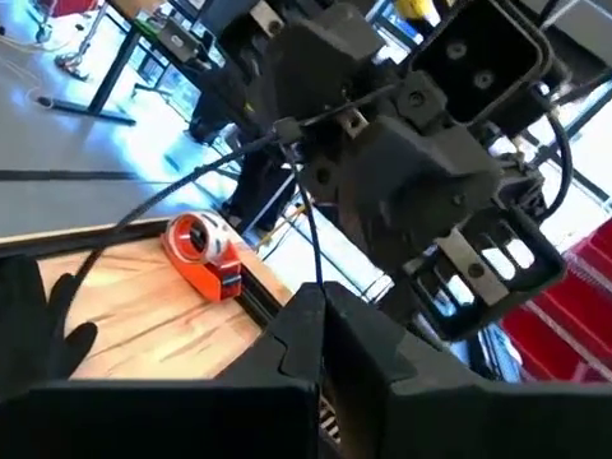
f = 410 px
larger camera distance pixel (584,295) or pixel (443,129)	Pixel (584,295).
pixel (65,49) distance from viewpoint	336 cm.
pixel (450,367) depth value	6 cm.
